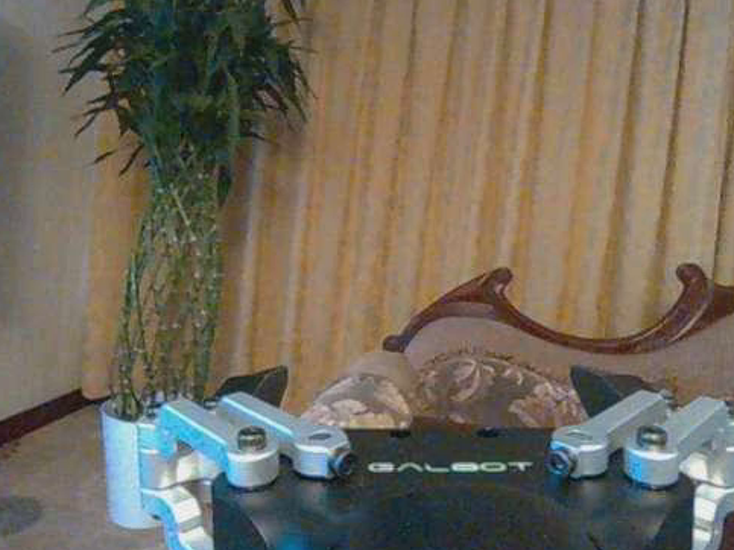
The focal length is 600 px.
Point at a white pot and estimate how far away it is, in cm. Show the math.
Pixel: (119, 462)
Opposite edges: (107, 402), (135, 528)
Size in pixels = sqrt((135 - 107)^2 + (528 - 402)^2) = 129 px
Physical size: about 39.2 cm
Distance = focal length * physical size / size in pixels = 600 * 39.2 / 129 = 182.3 cm
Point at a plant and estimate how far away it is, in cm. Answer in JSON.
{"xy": [190, 47], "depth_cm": 174.7}
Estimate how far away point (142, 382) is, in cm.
194.9
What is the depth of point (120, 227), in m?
2.624
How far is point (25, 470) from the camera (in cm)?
211.3
